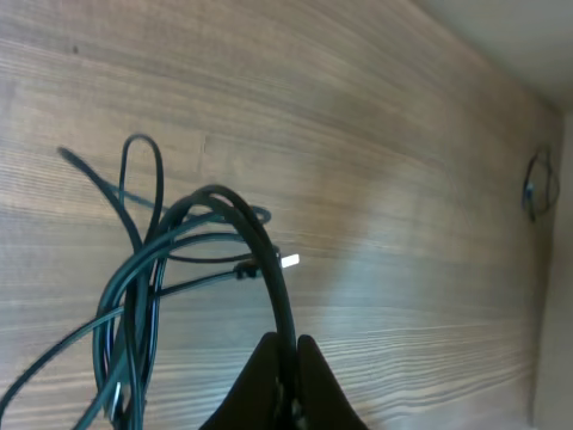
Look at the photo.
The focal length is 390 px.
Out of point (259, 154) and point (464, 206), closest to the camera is point (259, 154).
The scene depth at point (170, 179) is 15.0 inches.
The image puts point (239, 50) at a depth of 16.4 inches.
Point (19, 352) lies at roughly 12.4 inches from the camera.
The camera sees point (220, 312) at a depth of 16.6 inches.
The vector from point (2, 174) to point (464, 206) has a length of 26.8 inches.
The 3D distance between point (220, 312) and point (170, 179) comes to 6.0 inches.
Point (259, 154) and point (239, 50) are 4.4 inches apart.
